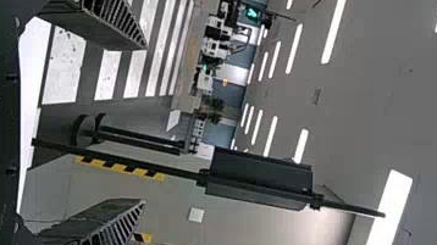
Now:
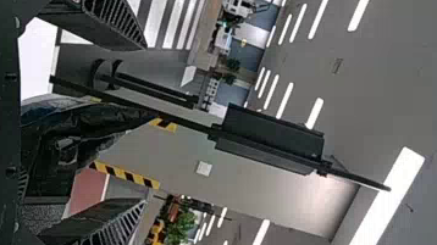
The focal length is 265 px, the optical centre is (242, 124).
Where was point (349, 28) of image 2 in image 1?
[322, 61]
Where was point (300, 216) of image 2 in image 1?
out of view
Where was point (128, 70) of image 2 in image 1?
[112, 122]
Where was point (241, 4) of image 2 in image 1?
[218, 47]
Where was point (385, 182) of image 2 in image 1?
[378, 208]
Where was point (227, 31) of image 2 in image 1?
[208, 73]
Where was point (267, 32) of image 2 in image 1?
[247, 70]
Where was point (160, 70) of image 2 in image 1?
[144, 117]
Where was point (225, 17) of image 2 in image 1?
[204, 60]
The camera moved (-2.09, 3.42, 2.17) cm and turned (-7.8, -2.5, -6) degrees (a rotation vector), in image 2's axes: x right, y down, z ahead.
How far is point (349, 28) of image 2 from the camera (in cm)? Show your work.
Same point in image 1: (322, 61)
Lens distortion: small
Corrected for the turn = (322, 61) rotated by (7.8, 2.5, 6) degrees = (347, 30)
Parallax in x = 347 − 349 = -2 px, too small to triangulate
Estimated depth ≈ 403.0 cm
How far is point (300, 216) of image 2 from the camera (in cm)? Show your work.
Same point in image 1: out of view, so can't triangulate
Estimated depth ≈ 259.3 cm
